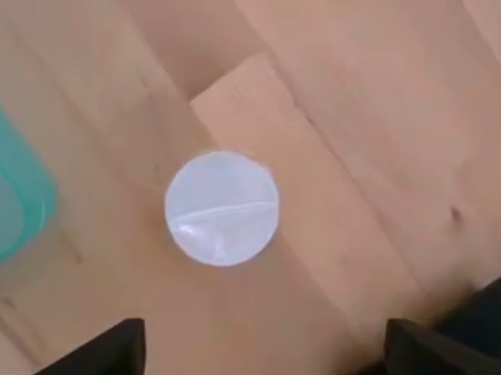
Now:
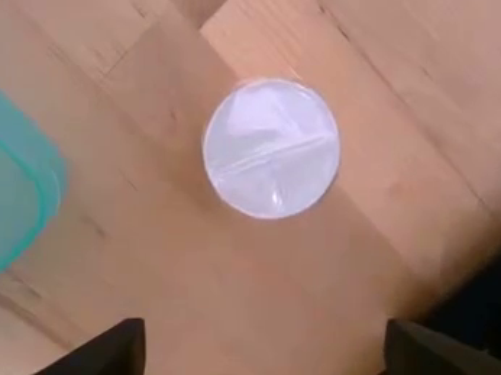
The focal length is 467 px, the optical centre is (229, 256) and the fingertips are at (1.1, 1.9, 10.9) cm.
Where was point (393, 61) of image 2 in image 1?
[352, 153]
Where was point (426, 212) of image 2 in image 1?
[369, 284]
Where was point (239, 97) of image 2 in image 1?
[201, 162]
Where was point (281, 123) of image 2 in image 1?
[230, 188]
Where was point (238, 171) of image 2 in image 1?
[190, 221]
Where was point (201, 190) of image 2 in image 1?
[164, 232]
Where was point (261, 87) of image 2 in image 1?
[220, 156]
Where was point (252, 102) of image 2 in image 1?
[210, 167]
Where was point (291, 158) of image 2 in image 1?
[234, 218]
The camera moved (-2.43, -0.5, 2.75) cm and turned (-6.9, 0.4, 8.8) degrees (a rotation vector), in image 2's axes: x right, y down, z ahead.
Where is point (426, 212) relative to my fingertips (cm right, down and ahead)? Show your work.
Same point in image 1: (369, 284)
Lens distortion: small
With the camera's turn undone = (369, 284) rotated by (6.9, -0.4, -8.8) degrees = (364, 206)
Shift in x = 364 − 426 = -62 px
Pixels from centre = 364 − 229 = 135 px
Depth = (focal length × move right − pixels from centre × move ahead) / shift = (467 × (-2.43) − 135 × 2.75) / (-62) = (-1134.81 − 371.25) / (-62) = -1506.06 / (-62) = 24.3 cm
Right of the camera = (x − centre x) × depth / focal length = (426 − 229) × 24.3 / 467 = 10.3 cm
Down from the camera = (y − centre y) × depth / focal length = (212 − 256) × 24.3 / 467 = -2.3 cm
Offset = (right, down, depth) − fingertips = (10.3, -2.3, 24.3) − (1.1, 1.9, 10.9) = (9.2, -4.2, 13.4) cm
Is that point where the fingertips would close? no
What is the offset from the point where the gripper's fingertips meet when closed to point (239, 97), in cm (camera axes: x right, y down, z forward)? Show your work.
Same point in image 1: (201, 162)
Lens distortion: small
With the camera's turn undone = (201, 162) rotated by (6.9, -0.4, -8.8) degrees = (178, 108)
Shift in x = 178 − 239 = -61 px
Pixels from centre = 178 − 229 = -51 px
Depth = (focal length × move right − pixels from centre × move ahead) / shift = (467 × (-2.43) − (-51) × 2.75) / (-61) = (-1134.81 − (-140.25)) / (-61) = -994.56 / (-61) = 16.3 cm
Right of the camera = (x − centre x) × depth / focal length = (239 − 229) × 16.3 / 467 = 0.3 cm
Down from the camera = (y − centre y) × depth / focal length = (97 − 256) × 16.3 / 467 = -5.5 cm
Offset = (right, down, depth) − fingertips = (0.3, -5.5, 16.3) − (1.1, 1.9, 10.9) = (-0.8, -7.4, 5.4) cm
Is that point where the fingertips would close? no
